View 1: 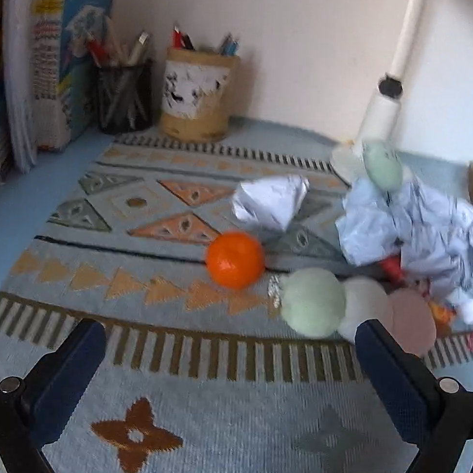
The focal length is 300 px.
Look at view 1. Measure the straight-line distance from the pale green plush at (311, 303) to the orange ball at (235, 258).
roughly 55 millimetres
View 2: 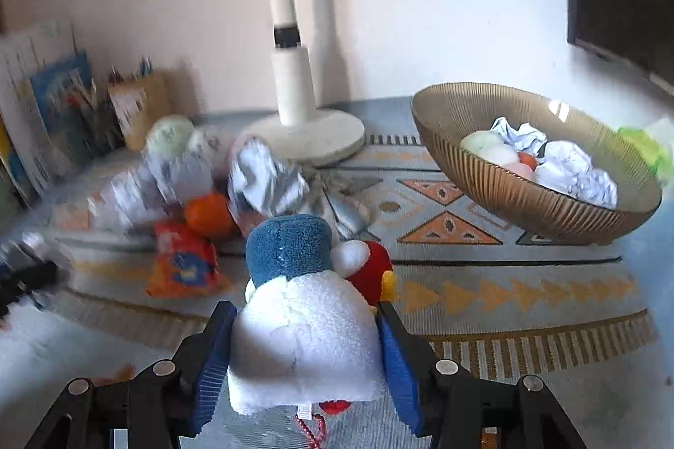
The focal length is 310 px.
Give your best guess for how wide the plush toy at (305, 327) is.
roughly 48 millimetres
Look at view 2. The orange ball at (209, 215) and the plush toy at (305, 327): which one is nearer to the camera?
the plush toy
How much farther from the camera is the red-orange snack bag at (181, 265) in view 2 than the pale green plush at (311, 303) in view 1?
25 millimetres
